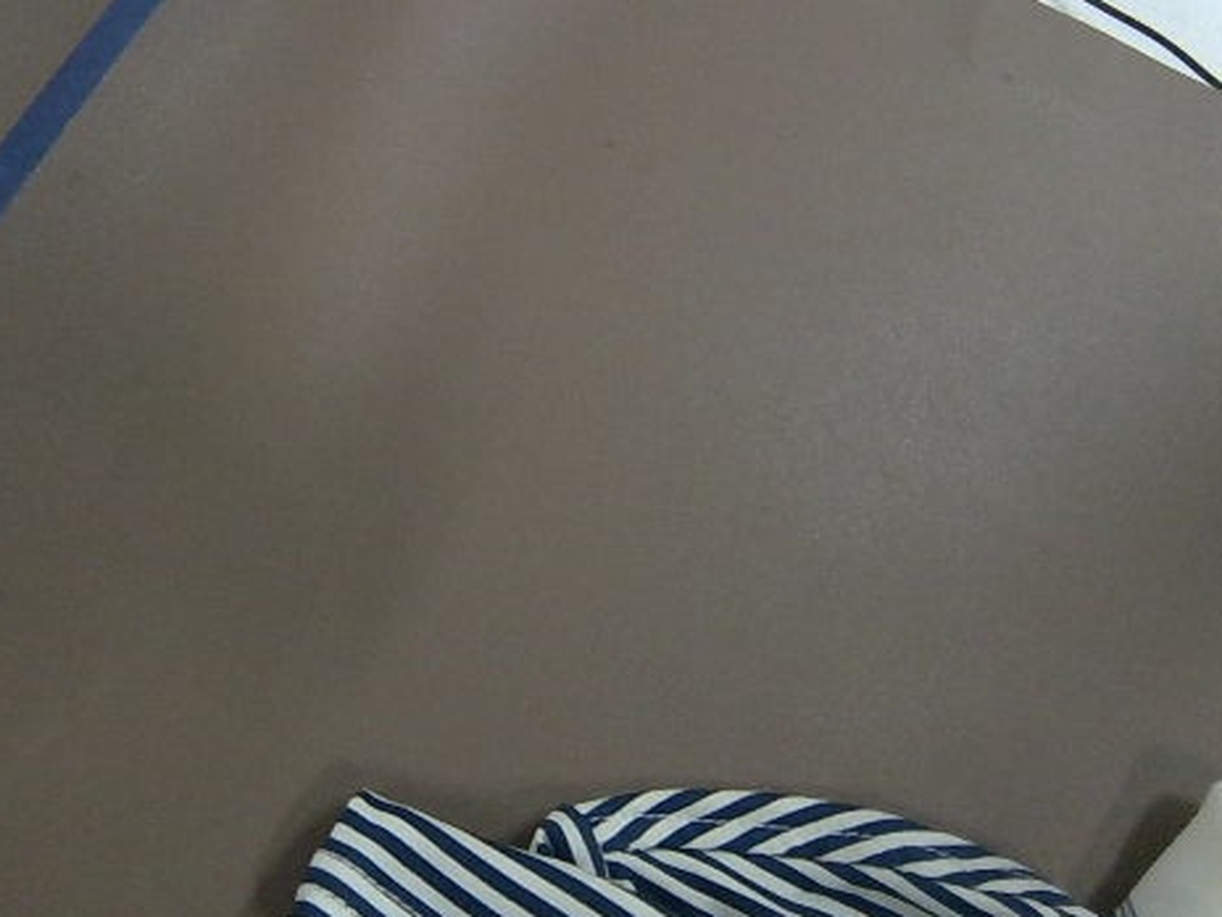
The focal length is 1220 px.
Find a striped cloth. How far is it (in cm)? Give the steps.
Position in the image: (746, 878)
Edges: (306, 880), (1044, 880)
Apparent size = 1044 - 306 = 738 px
Actual size: about 15.1 cm
Depth = focal length * actual size / apparent size = 1220 * 15.1 / 738 = 25.0 cm
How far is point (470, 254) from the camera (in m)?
0.292
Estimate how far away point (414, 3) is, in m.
0.319
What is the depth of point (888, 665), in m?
0.270
